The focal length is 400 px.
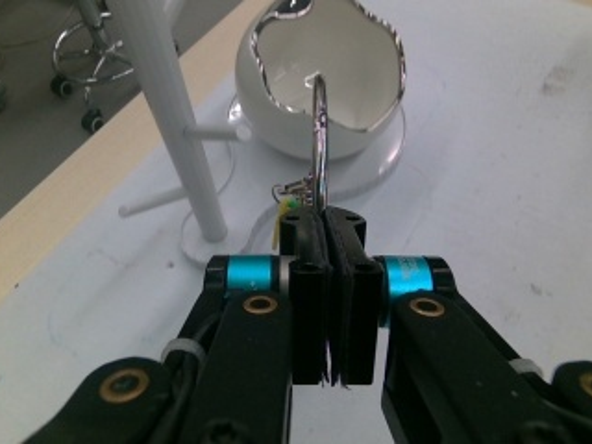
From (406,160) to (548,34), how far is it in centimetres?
25.5

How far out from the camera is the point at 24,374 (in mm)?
273

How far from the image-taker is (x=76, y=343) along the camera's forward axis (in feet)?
0.934

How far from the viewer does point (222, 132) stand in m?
0.182

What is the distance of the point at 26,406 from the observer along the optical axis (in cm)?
26.4

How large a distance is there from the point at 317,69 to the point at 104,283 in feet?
0.820

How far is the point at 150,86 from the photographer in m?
0.179

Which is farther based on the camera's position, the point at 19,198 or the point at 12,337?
the point at 19,198

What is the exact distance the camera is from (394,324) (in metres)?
0.074

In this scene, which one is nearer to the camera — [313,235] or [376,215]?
[313,235]

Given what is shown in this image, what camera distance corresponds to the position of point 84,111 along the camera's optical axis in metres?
1.225

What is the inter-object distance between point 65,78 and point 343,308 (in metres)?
1.434

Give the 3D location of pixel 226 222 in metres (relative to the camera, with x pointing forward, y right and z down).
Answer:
(0.323, -0.057, 0.001)

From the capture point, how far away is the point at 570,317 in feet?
0.993

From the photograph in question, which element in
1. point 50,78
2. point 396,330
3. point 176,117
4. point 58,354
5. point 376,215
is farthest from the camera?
point 50,78

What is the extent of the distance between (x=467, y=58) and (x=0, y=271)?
1.636 ft

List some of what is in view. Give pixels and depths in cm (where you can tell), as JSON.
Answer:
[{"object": "stand", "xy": [174, 119], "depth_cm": 19.6}, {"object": "ring", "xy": [317, 130]}]

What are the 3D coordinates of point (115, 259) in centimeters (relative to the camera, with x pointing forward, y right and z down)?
(31.7, -14.6, 3.1)
